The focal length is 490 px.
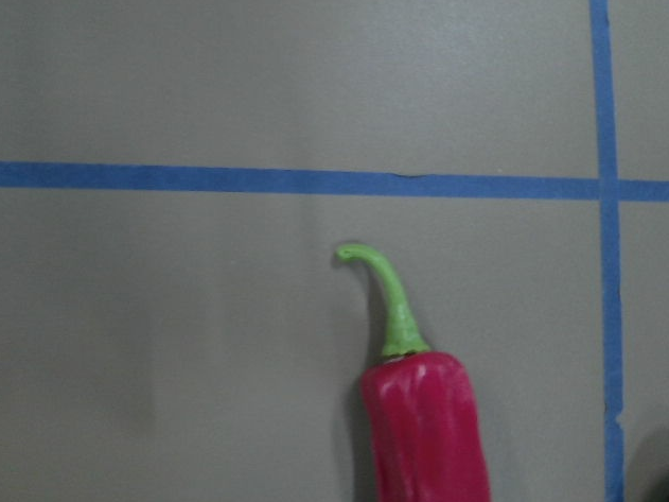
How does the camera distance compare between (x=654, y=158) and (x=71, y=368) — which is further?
(x=654, y=158)

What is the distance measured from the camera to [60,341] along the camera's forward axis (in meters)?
0.190

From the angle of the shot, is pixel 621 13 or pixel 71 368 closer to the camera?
pixel 71 368

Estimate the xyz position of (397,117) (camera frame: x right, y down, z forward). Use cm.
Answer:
(2.7, -5.8, 21.5)

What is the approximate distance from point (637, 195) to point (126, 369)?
0.238 metres

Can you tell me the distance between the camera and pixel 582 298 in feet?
0.737

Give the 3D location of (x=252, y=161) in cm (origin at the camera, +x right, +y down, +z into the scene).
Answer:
(-3.4, -3.7, 20.5)

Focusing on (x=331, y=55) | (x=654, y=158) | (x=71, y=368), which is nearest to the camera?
(x=71, y=368)

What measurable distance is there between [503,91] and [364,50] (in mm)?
66

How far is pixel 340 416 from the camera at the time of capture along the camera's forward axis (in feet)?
0.675

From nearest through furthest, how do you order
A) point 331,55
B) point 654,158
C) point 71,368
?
1. point 71,368
2. point 331,55
3. point 654,158

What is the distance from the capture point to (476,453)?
192 mm

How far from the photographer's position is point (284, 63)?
0.685ft

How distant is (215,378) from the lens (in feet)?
0.651

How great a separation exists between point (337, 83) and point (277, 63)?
0.088ft

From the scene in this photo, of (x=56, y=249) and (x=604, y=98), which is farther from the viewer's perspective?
(x=604, y=98)

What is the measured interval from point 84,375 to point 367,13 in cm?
19.0

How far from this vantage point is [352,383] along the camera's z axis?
20.7 centimetres

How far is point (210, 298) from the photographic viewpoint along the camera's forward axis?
7.84 inches

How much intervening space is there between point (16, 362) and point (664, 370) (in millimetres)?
280

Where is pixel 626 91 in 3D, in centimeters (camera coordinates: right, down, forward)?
(13.8, -7.5, 23.2)

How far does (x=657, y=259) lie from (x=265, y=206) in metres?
0.184

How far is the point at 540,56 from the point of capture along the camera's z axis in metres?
0.227
